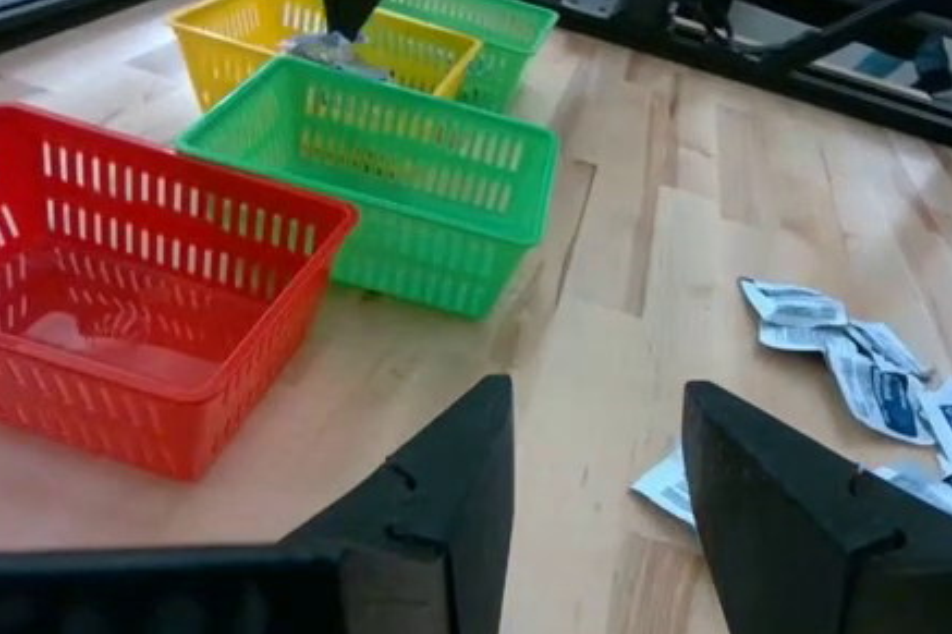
Euclidean distance, fingertips → the red bin at pixel (79,279) (centimetres)? A rough figure will do. Just the number.
Answer:
28
